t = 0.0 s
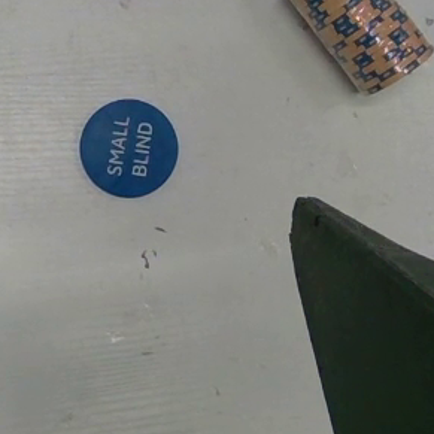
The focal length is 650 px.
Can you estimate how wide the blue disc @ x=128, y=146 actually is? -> Something like 4.9 cm.
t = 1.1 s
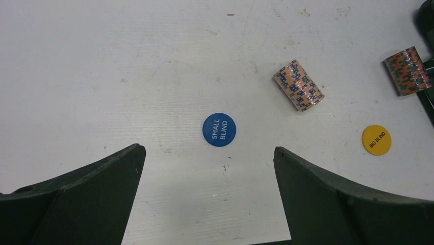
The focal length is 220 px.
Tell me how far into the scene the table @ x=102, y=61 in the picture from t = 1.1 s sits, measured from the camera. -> About 32.0 cm from the camera.
